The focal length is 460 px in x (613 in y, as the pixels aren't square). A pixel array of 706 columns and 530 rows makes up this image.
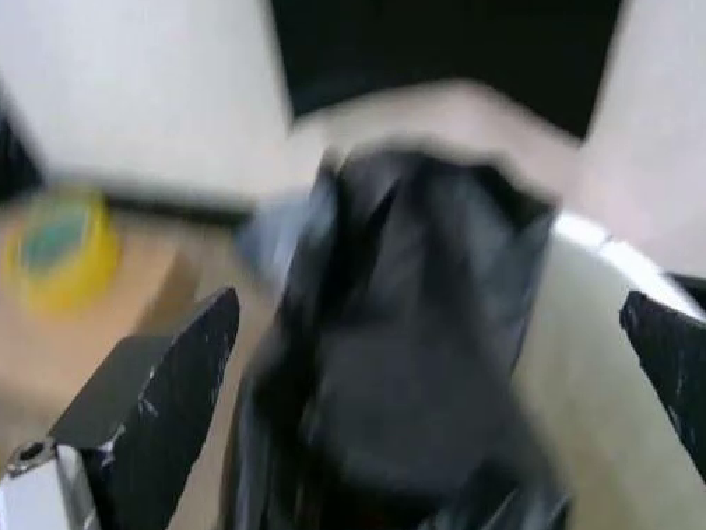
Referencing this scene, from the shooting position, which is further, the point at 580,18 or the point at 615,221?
the point at 615,221

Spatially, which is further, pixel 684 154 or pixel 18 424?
pixel 18 424

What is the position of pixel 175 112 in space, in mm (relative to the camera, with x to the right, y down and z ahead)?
(-230, -148, 610)

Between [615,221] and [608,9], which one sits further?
[615,221]

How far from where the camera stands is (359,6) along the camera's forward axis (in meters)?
0.40

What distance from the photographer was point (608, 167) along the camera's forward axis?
1.509 feet

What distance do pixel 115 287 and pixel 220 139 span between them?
0.649 feet

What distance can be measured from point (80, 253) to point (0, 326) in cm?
13.1

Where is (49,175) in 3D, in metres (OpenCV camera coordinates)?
(-0.507, -0.111, 0.790)

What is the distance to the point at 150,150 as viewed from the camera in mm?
668

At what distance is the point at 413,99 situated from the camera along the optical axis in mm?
487

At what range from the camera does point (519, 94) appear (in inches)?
16.37

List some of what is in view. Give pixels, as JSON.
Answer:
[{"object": "bag", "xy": [399, 334]}]

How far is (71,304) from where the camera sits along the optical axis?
59.0cm

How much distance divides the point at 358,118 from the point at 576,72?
236mm

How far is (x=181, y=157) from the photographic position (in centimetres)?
65.8

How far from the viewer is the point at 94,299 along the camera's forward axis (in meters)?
0.60

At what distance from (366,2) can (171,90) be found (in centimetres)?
30.7
